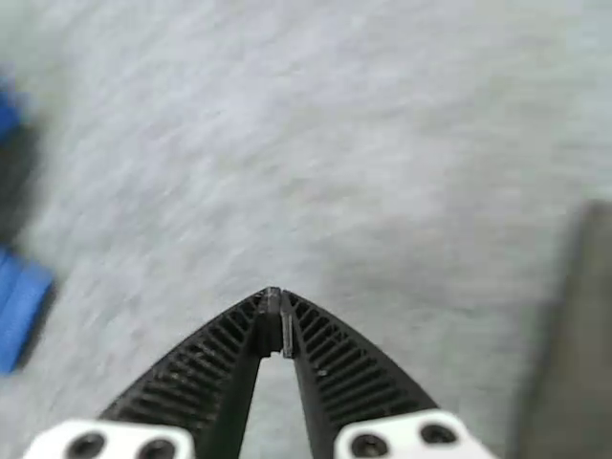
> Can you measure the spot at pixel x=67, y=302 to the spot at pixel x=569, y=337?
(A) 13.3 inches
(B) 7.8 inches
(B)
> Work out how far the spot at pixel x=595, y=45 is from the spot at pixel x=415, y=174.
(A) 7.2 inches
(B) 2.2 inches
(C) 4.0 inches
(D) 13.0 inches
(C)
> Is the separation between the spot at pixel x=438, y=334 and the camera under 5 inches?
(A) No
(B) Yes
(A)
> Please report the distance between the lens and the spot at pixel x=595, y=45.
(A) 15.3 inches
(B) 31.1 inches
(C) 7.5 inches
(C)
